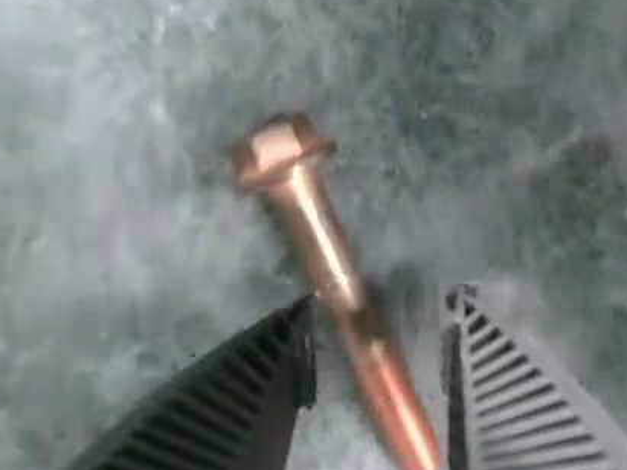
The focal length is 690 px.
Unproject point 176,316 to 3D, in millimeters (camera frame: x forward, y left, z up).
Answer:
(144, 28, -17)

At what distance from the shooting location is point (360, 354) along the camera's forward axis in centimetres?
13.3

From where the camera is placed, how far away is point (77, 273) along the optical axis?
146mm

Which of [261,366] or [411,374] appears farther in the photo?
[411,374]

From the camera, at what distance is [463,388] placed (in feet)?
0.32

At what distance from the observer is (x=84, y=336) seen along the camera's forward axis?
0.15 metres

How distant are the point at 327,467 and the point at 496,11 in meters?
0.10

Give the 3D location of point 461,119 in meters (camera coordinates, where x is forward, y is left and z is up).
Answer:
(0.128, -0.028, 0.022)

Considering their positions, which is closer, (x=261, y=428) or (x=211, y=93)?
(x=261, y=428)

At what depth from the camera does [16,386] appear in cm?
15.3

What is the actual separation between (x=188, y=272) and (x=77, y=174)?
3.0 cm

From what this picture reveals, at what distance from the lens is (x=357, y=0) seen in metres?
0.13

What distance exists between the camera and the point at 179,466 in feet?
0.29

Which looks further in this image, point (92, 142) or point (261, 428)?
point (92, 142)

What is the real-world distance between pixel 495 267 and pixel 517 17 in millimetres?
47

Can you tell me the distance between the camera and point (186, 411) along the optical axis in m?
0.10

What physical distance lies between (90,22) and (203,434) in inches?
3.41

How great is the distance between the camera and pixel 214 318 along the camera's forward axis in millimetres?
143

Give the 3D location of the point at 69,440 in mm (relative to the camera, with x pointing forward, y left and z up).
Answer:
(153, 53, -44)

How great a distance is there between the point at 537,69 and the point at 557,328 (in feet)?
0.16

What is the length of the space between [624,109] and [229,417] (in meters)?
0.09
